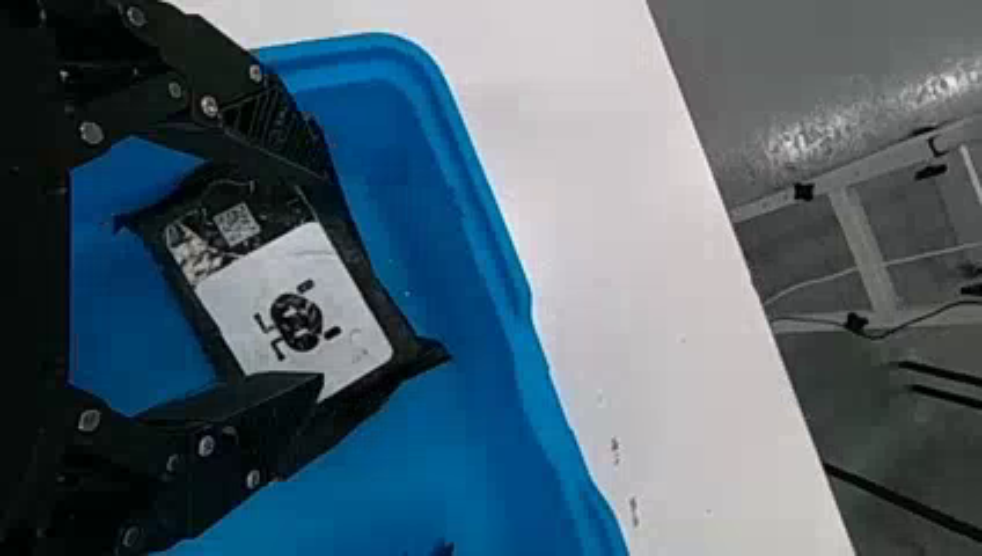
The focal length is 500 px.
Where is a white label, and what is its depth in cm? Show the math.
Location: (283, 302)
Edge pixels: (236, 355), (355, 285)
Apparent size = sqrt((355 - 236)^2 + (355 - 285)^2) = 138 px
Real size: about 5.6 cm
Distance from the camera = focal length * real size / apparent size = 500 * 5.6 / 138 = 20.3 cm
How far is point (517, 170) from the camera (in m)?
0.289
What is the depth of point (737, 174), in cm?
138.9
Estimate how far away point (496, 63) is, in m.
0.293
